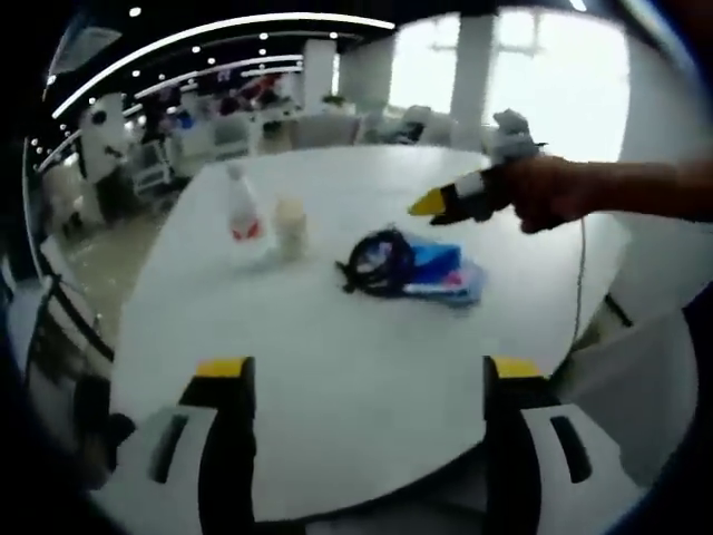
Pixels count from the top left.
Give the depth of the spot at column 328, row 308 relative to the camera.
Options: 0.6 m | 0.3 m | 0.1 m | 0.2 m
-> 0.3 m
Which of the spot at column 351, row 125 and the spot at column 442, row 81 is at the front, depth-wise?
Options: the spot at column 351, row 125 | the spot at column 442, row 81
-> the spot at column 351, row 125
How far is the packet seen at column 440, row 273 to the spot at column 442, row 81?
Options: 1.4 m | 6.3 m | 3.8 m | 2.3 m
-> 3.8 m
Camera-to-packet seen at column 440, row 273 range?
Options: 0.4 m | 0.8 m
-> 0.4 m
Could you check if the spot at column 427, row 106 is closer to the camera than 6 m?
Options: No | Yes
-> Yes
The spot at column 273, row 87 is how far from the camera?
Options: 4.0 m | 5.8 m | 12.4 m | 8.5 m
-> 4.0 m
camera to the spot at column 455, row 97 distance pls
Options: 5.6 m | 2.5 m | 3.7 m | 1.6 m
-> 2.5 m
